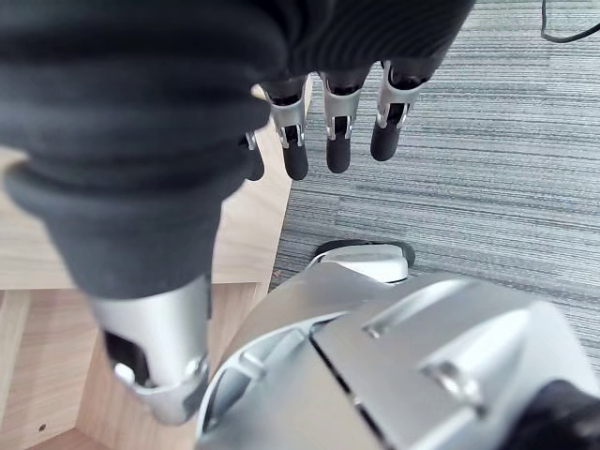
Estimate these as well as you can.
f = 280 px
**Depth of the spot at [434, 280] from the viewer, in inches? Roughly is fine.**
Around 3 in

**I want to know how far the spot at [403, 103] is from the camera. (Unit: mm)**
Around 147 mm

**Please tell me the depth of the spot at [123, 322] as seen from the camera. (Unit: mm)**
Around 61 mm

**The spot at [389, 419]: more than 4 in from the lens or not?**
No

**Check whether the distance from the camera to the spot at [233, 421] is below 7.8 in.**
Yes

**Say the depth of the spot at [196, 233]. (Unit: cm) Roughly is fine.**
Around 5 cm

